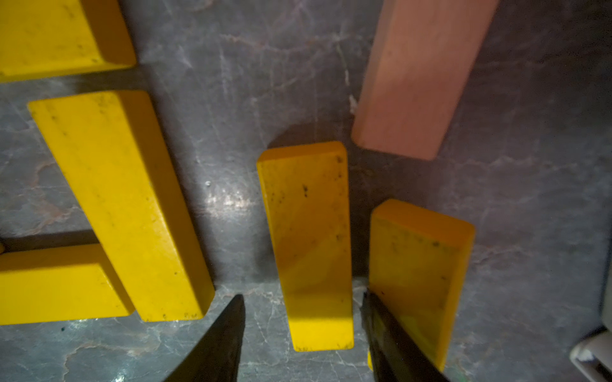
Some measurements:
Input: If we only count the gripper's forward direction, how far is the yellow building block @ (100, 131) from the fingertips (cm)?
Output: Around 0.6 centimetres to go.
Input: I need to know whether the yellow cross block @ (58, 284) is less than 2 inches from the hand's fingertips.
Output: no
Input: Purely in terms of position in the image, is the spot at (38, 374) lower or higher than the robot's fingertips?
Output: In the image, the spot at (38, 374) appears lower than the robot's fingertips.
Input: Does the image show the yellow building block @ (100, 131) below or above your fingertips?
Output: In the image, the yellow building block @ (100, 131) is above the fingertips.
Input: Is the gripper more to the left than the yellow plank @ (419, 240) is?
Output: yes
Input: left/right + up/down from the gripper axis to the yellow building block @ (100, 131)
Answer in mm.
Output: You'd move 65 millimetres to the left and 72 millimetres up.
